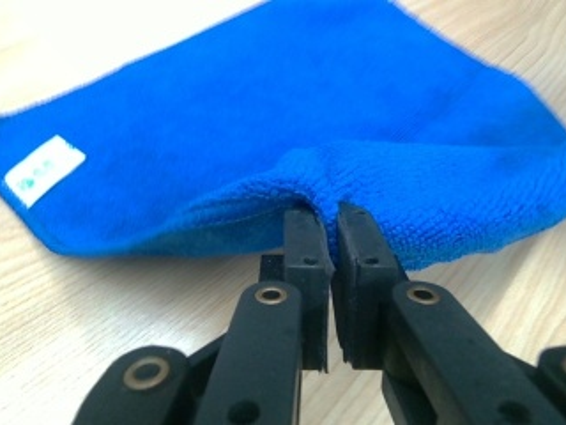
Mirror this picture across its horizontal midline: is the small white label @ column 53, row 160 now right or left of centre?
left

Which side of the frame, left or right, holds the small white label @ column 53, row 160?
left

